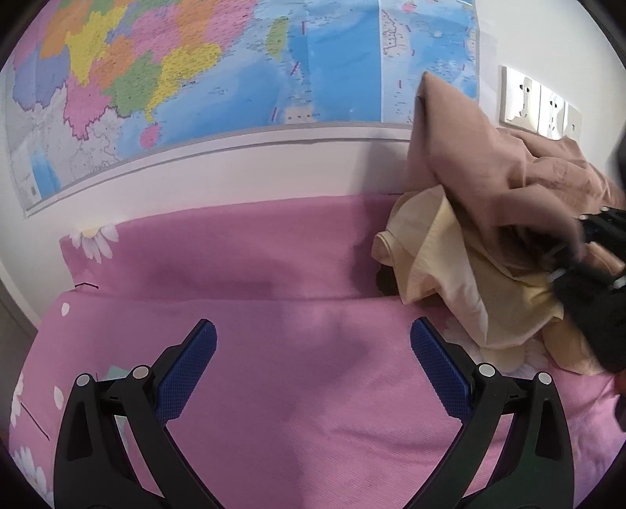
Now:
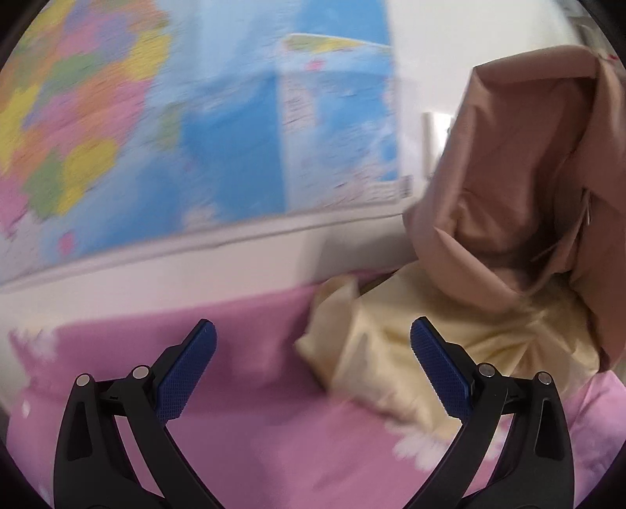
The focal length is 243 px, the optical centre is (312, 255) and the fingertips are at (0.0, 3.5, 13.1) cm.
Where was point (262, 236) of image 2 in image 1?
[355, 139]
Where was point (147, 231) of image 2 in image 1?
[242, 123]
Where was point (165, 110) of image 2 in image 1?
[272, 22]
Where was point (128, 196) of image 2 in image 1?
[227, 91]
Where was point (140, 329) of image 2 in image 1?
[215, 219]
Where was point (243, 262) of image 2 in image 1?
[334, 162]
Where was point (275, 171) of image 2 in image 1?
[371, 85]
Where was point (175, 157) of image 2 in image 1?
[278, 62]
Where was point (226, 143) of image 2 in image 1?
[329, 55]
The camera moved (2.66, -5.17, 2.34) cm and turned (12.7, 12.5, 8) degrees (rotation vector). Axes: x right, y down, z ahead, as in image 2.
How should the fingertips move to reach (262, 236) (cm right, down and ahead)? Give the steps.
In image 1: (355, 139)
Lens distortion: too large to triangulate
Depth ≈ 24.8 cm
Right of the camera = (x - centre x) × depth / focal length = (262 - 312) × 24.8 / 243 = -5.1 cm
Down from the camera = (y - centre y) × depth / focal length = (236 - 255) × 24.8 / 243 = -1.9 cm
From the fingertips = (right, down, depth) - fingertips = (-5.1, -1.9, 24.8) - (0.0, 3.5, 13.1) = (-5.1, -5.4, 11.7) cm
Between the fingers? no
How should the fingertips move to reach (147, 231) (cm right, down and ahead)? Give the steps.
In image 1: (242, 123)
Lens distortion: too large to triangulate
Depth ≈ 20.3 cm
Right of the camera ≈ -16.7 cm
Down from the camera ≈ -2.4 cm
From the fingertips = (right, down, depth) - fingertips = (-16.7, -2.4, 20.3) - (0.0, 3.5, 13.1) = (-16.7, -5.9, 7.2) cm
Between the fingers? no
